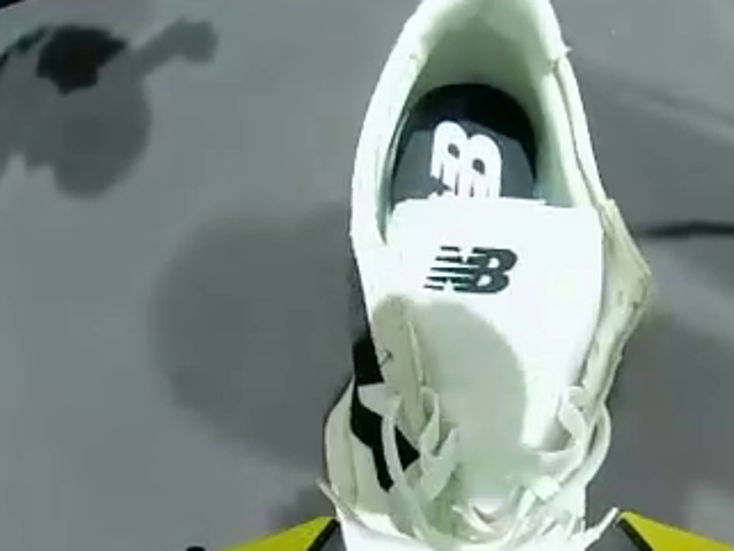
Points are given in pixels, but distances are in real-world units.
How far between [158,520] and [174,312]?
11.1cm

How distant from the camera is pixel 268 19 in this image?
0.27 m

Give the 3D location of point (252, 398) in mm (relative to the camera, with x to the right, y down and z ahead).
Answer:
(-58, 58, 230)

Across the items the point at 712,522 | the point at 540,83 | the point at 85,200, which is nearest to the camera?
the point at 540,83

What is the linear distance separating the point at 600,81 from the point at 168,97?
25.8 centimetres

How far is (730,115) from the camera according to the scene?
0.24 m

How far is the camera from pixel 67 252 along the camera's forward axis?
256mm

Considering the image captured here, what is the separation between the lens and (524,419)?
0.13m

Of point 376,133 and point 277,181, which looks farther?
point 277,181

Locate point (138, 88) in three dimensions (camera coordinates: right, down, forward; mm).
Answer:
(-152, -123, 273)

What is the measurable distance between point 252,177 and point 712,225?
0.26 metres

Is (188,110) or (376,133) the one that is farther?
(188,110)

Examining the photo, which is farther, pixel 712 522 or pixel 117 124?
pixel 117 124

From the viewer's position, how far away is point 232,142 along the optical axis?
0.26m

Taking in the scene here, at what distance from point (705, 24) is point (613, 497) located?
1.086 ft

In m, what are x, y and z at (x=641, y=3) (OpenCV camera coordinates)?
(0.173, -0.200, 0.261)

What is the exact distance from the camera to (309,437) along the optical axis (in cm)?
22.4

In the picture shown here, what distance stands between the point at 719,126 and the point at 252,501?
350 mm

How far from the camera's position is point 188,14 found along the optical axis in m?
0.28

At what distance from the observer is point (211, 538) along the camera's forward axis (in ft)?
0.71

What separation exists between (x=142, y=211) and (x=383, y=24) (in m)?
0.17

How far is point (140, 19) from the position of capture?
28.7 cm

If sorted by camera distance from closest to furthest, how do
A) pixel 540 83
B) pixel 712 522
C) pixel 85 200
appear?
pixel 540 83, pixel 712 522, pixel 85 200
